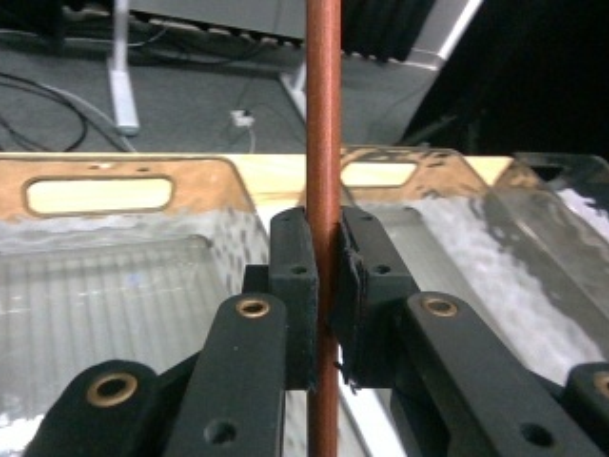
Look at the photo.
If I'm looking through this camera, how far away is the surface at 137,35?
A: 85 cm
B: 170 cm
B

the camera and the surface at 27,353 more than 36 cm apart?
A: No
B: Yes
A

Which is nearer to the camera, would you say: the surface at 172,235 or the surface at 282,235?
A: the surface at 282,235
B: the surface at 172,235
A

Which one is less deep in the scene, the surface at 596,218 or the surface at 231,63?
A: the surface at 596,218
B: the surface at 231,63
A

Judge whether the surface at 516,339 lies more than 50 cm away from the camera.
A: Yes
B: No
B

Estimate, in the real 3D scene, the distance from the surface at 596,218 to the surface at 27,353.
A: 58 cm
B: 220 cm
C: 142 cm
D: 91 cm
A

